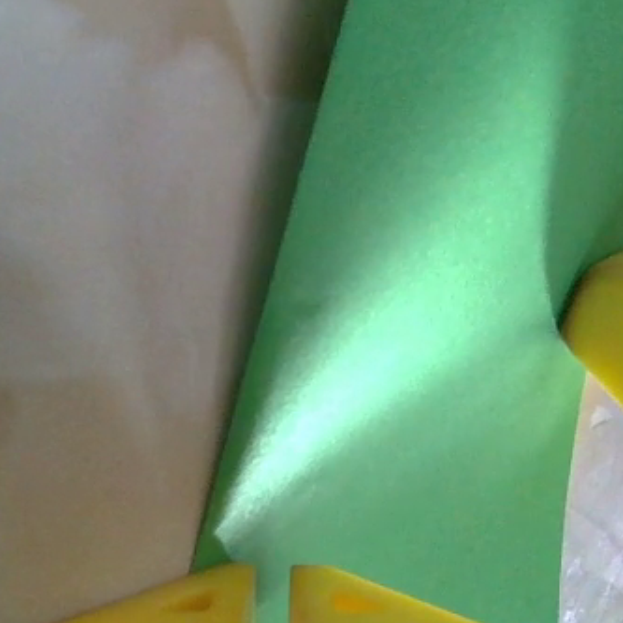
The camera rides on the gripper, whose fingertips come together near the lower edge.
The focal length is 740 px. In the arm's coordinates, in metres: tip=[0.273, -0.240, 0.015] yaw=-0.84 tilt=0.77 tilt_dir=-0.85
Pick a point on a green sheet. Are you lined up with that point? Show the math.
Green sheet: pixel (539, 25)
Going straight down, the gripper lands at: (256, 589)
Gap right in the image ≈ 0.045 m
Gap up in the image ≈ 0.066 m
Image right, in the arm's axes = (cos(yaw), sin(yaw)) = (cos(-0.84), sin(-0.84)) = (0.667, -0.745)
Image up, in the arm's axes = (-sin(yaw), cos(yaw)) = (0.745, 0.667)
Move = gap right × image right + gap up × image up = 0.045 × (0.667, -0.745) + 0.066 × (0.745, 0.667) = (0.079, 0.010) m
Target = tip + move = (0.273, -0.240) + (0.079, 0.010) = (0.352, -0.230) m
Length of the move = √(0.079² + 0.010²) = 0.080 m
Lined up (within 0.02 m)? 0.080 ≥ 0.02, so no
